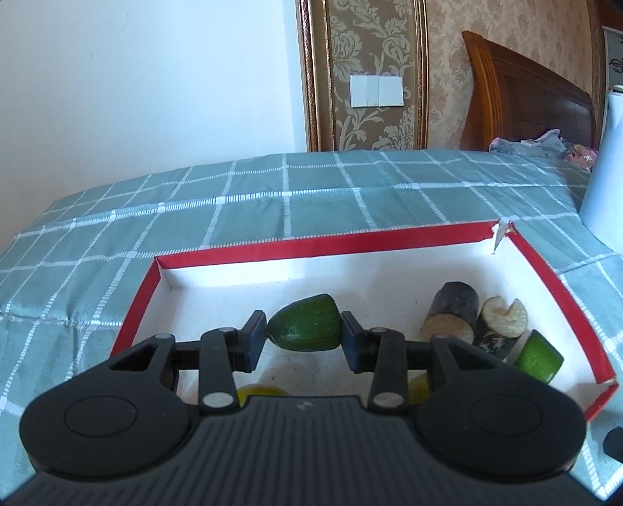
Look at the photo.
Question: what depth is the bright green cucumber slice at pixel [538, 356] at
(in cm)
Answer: Looks like 12.1 cm.

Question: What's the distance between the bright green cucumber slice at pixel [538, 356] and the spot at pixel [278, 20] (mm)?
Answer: I get 827 mm.

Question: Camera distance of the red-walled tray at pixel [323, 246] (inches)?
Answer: Looks like 8.9 in.

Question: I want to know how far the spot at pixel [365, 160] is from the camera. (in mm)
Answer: The depth is 470 mm.

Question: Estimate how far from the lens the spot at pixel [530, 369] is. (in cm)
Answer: It's 12.1 cm away.

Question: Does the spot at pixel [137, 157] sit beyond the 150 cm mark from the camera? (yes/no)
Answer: No

